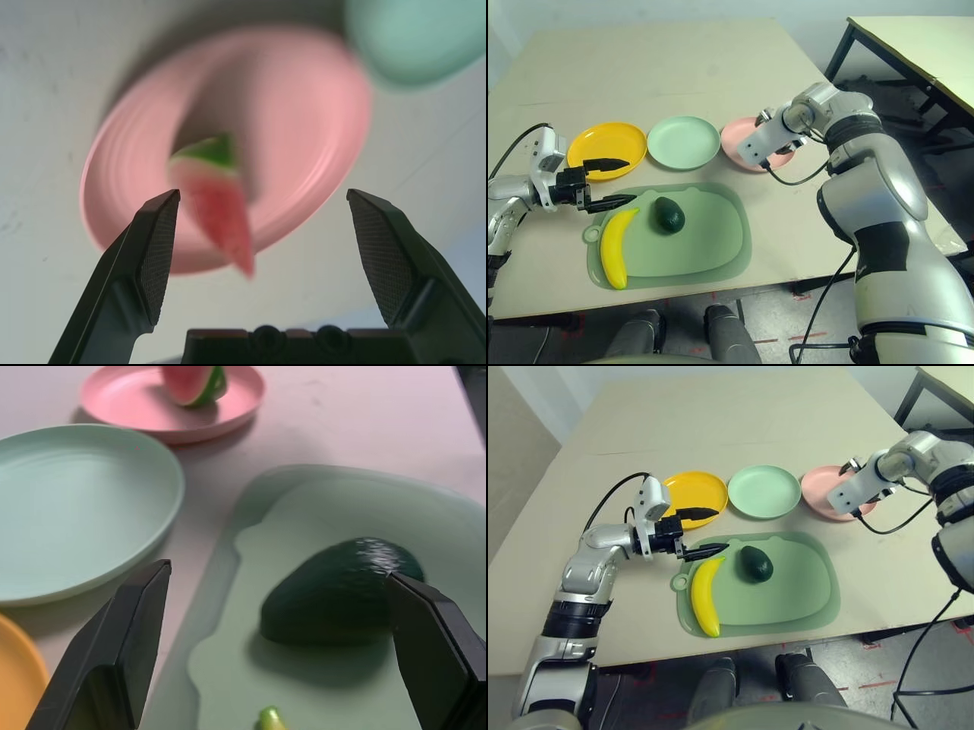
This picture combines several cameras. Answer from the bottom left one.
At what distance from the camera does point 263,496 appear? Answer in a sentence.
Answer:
Its depth is about 0.332 m.
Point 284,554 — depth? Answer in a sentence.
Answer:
The camera is 0.284 m from point 284,554.
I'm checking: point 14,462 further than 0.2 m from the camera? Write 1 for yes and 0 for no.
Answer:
1
